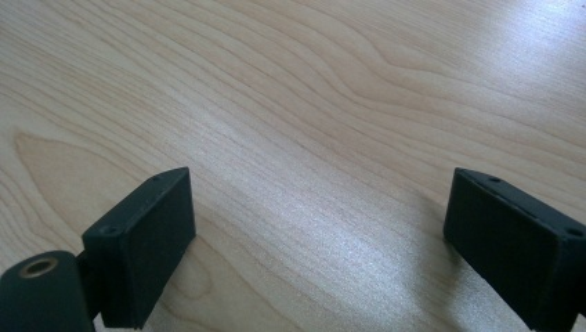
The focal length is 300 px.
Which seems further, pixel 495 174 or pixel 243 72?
pixel 243 72

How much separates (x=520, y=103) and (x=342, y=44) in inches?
3.18

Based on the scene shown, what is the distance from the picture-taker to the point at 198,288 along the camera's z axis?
0.306 ft

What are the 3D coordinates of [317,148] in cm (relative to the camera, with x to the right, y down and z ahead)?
(1.0, -0.7, 11.6)

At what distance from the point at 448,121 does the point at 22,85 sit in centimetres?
18.4

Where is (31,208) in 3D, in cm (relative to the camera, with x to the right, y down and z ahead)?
(-9.2, 1.5, 10.5)

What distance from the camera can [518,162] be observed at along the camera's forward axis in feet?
0.369

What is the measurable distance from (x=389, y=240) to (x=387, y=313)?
0.073 feet

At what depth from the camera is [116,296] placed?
0.060 meters

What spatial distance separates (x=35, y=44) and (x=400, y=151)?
0.578 feet

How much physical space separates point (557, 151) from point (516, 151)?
0.016 meters

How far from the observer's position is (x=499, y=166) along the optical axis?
4.41 inches

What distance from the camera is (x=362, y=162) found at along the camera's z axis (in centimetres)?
11.3

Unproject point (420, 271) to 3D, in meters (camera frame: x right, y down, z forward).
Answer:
(0.041, 0.034, 0.095)

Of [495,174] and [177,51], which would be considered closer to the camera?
[495,174]

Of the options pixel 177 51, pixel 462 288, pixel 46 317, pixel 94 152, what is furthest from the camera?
pixel 177 51

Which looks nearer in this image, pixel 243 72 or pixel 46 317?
pixel 46 317

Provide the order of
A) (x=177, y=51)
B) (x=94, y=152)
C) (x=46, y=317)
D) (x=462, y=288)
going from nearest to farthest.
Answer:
1. (x=46, y=317)
2. (x=462, y=288)
3. (x=94, y=152)
4. (x=177, y=51)

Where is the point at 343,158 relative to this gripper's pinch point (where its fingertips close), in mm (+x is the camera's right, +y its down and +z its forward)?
(10, -9, 1)

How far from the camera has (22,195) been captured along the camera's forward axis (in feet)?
0.353

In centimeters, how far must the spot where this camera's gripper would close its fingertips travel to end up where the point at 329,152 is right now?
1.3

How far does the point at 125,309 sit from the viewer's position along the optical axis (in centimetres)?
6.1

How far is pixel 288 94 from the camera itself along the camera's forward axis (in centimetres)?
12.8

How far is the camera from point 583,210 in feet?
0.340

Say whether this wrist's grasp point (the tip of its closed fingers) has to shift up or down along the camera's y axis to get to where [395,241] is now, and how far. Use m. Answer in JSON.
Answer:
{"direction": "down", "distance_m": 0.019}

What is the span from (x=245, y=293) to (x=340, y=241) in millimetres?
35

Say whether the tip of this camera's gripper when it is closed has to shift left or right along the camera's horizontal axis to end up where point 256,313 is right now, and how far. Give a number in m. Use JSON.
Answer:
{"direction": "left", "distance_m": 0.020}
